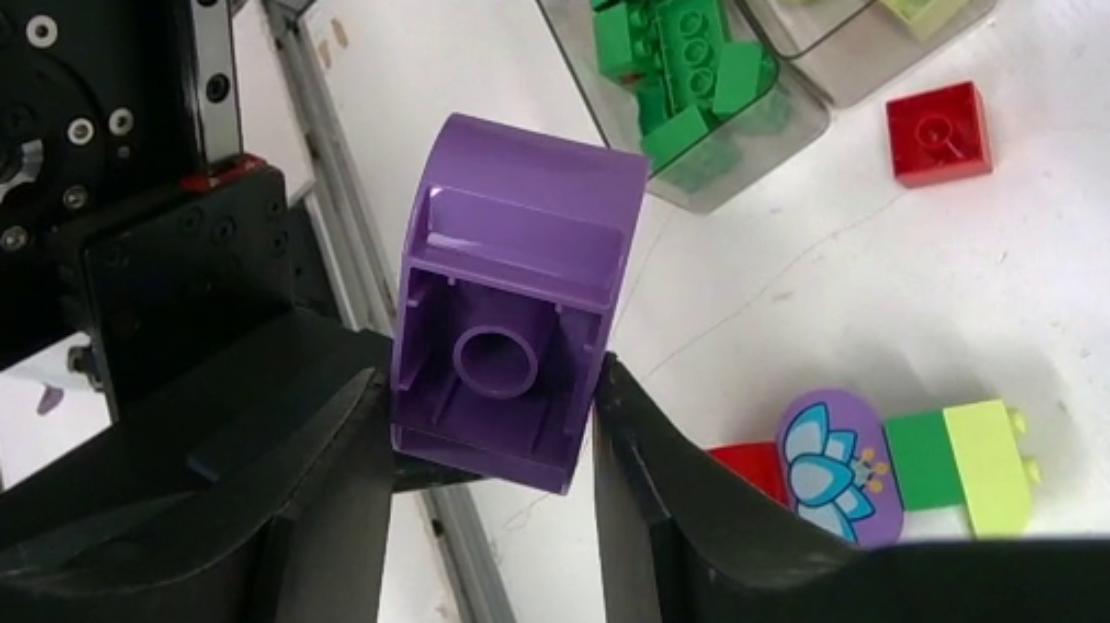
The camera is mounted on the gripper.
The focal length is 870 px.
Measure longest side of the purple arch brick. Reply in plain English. At its longest, the purple arch brick measures roughly 0.056m.
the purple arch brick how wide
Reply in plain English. The width of the purple arch brick is 0.032m.
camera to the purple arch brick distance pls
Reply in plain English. From the lens, the purple arch brick is about 0.132m away.
